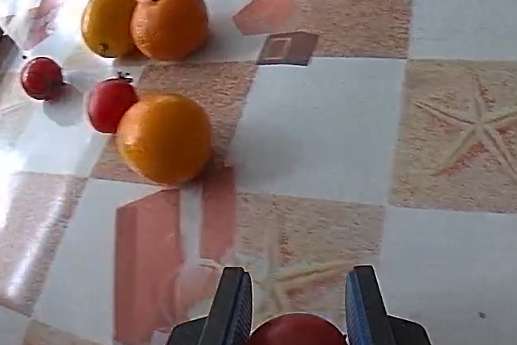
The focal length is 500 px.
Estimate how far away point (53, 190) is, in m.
0.204
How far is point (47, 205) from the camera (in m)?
0.199
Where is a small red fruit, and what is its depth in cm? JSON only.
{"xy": [112, 96], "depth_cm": 20.1}
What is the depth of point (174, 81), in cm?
22.3
